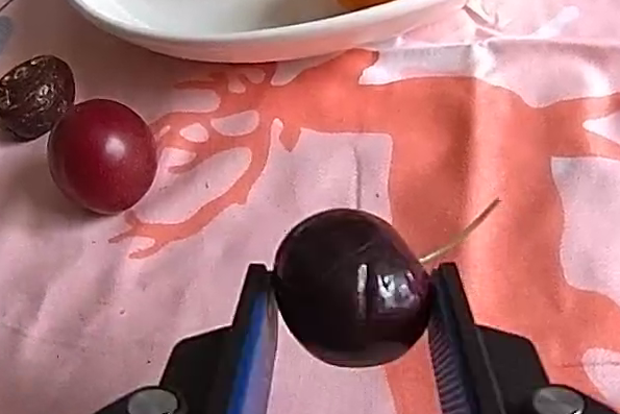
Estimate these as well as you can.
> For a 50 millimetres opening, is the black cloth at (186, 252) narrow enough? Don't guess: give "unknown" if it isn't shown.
unknown
> Could a parallel gripper set to 50 millimetres close around the dark cherry at (353, 287)? Don't guess: give "unknown" if it isn't shown.
Yep.
